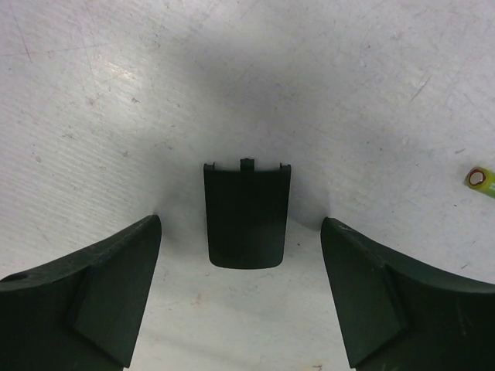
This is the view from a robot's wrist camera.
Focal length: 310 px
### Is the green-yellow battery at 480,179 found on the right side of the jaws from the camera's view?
Yes

